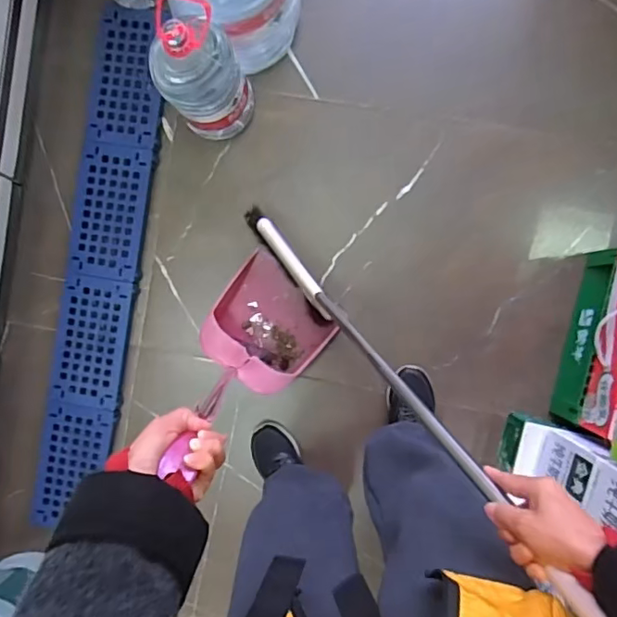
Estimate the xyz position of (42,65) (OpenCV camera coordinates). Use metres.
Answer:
(-0.557, -0.507, 1.155)

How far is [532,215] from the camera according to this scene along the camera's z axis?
3.768 ft

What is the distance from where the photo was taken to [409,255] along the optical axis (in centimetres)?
117.2

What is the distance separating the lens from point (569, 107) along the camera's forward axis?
3.689 feet

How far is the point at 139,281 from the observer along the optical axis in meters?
1.183

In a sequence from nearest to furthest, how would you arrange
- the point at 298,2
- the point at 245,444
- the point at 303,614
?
the point at 303,614 < the point at 298,2 < the point at 245,444

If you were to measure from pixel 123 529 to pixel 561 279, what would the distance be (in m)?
1.045

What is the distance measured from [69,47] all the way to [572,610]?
4.268 ft

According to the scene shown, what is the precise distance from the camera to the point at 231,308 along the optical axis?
3.855 ft

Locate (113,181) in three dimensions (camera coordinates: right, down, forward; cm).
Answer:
(-40.6, -26.4, 114.6)

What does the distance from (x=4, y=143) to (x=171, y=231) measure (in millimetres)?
350

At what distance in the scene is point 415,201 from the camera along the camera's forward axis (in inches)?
45.80

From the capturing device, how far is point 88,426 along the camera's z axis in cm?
116.2

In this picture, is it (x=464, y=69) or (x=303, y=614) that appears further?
(x=464, y=69)

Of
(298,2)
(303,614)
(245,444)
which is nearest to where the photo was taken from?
(303,614)

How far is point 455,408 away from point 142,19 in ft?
3.355

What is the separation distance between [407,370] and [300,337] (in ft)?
0.761

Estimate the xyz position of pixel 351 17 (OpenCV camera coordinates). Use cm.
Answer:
(8.3, -57.3, 112.2)

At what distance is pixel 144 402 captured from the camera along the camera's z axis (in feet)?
3.972

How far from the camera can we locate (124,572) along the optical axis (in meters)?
0.343

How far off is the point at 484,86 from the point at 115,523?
1.056 metres

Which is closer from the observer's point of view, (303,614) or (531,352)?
(303,614)
